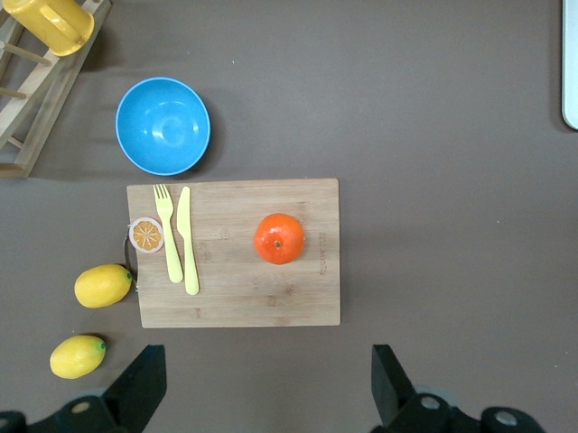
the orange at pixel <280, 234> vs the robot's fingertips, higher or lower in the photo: Higher.
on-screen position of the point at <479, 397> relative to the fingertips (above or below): Below.
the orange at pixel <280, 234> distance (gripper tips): 324 mm.
